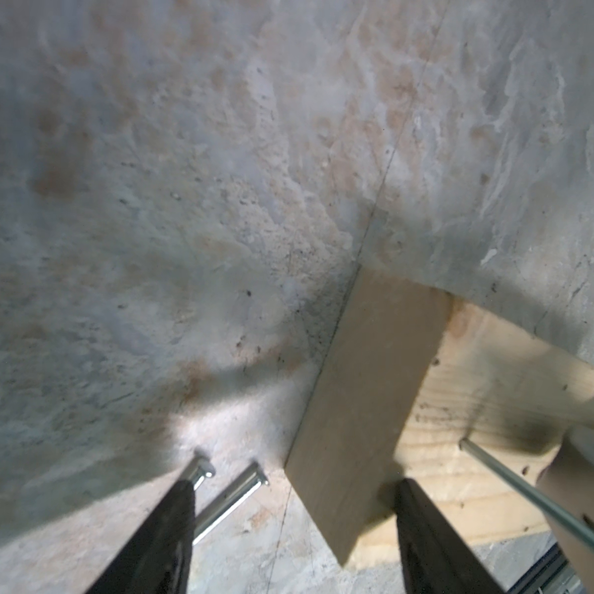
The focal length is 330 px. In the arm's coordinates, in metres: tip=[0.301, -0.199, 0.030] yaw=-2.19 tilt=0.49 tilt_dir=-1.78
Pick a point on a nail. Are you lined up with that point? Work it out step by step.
Nail: at (508, 474)
Where the gripper would land: (262, 438)
Gap right in the picture ≈ 0.060 m
Gap up in the picture ≈ 0.001 m
Picture right, in the arm's axes = (cos(yaw), sin(yaw)) = (cos(-2.19), sin(-2.19)) = (-0.580, -0.814)
Picture up, in the arm's axes = (-sin(yaw), cos(yaw)) = (0.814, -0.580)
Move = gap right * picture right + gap up * picture up = 0.060 * (-0.580, -0.814) + 0.001 * (0.814, -0.580) = (-0.034, -0.049) m
Goal = tip + move = (0.301, -0.199) + (-0.034, -0.049) = (0.267, -0.248) m
Distance to move = sqrt((-0.034)^2 + (-0.049)^2) = 0.060 m
Lined up (within 0.02 m)? 0.060 >= 0.02, so no
